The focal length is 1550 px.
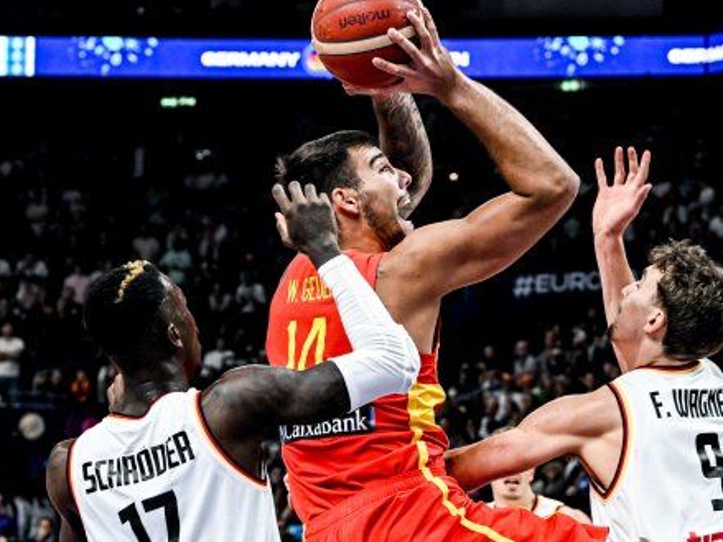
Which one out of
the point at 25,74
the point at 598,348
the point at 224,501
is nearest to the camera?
the point at 224,501

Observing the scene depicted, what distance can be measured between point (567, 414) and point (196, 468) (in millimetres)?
1391

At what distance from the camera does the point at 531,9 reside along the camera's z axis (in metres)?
26.8

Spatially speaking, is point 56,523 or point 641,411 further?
point 56,523

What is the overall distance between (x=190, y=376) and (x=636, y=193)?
229cm

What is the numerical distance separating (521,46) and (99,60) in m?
7.01

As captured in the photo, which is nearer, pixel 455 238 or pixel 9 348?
pixel 455 238

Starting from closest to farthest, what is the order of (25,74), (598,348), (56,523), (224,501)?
(224,501) < (56,523) < (598,348) < (25,74)

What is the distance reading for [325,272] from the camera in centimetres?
433

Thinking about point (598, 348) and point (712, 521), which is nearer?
point (712, 521)

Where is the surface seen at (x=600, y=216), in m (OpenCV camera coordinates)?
(0.93, -0.21, 5.99)

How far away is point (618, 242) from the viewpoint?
592cm

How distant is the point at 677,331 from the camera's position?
511 centimetres

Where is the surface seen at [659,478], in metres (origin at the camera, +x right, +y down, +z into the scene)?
(0.94, 0.66, 4.85)

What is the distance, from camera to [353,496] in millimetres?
4736

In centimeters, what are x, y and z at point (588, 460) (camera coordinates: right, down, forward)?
(73, 61, 496)

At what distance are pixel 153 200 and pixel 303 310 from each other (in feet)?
74.4

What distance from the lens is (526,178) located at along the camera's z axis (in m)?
4.83

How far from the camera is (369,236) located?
5.19 m

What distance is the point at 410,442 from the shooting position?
4821 millimetres

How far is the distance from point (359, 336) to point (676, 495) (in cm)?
130

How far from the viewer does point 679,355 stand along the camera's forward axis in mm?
5120

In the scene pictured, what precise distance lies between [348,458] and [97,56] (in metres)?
21.7
